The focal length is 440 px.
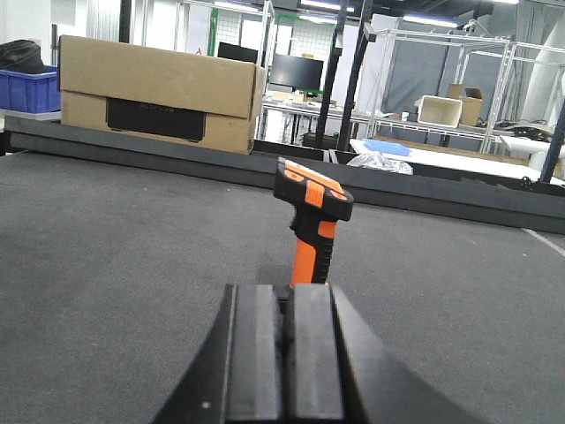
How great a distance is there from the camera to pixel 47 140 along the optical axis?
1.113m

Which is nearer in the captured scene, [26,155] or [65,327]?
[65,327]

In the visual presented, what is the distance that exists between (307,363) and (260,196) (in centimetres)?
94.4

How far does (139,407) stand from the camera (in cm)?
36.0

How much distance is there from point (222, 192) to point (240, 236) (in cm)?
27.6

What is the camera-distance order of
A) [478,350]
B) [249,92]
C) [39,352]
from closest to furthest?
[39,352]
[478,350]
[249,92]

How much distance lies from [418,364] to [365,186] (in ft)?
2.121

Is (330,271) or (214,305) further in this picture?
(330,271)

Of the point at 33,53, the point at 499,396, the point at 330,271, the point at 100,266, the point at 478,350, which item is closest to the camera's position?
the point at 499,396

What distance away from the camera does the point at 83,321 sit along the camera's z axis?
1.521ft

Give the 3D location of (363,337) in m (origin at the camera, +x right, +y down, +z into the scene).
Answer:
(0.016, 0.028, 0.090)

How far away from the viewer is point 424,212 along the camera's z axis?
43.12 inches

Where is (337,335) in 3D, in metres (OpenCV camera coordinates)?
(0.011, 0.028, 0.091)

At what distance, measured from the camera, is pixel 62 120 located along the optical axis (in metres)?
1.113

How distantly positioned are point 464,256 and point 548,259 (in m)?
0.192

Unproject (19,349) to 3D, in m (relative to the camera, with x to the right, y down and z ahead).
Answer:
(-0.245, 0.137, 0.407)

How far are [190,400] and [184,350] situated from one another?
393mm

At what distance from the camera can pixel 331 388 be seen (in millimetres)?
79

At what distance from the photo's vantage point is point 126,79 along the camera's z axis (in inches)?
42.35

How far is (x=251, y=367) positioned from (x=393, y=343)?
0.470 meters

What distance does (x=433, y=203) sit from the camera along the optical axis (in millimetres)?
1088

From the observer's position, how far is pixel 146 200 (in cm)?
88.2
